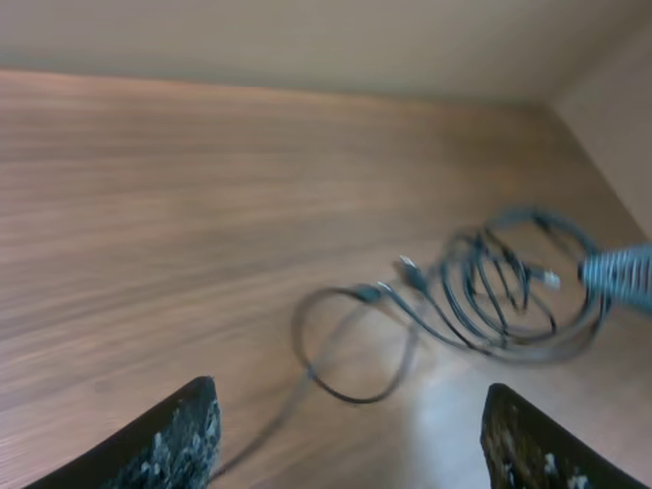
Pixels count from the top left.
distance from camera to pixel <337, 57>?
~54.9 centimeters
how far away is pixel <69, 151> from pixel <163, 52>
~14.6 centimeters
Work out which of pixel <56, 250> and pixel <163, 52> is closer to the camera.
Pixel <56, 250>
Which object, pixel <11, 174> or pixel <185, 27>, has more distance to the camera?
Pixel <185, 27>
How far off is pixel <82, 391> from whoever took this picture?
~29.5 centimeters
How far is pixel <69, 151> from where the picture was taken?
~37.6 centimeters
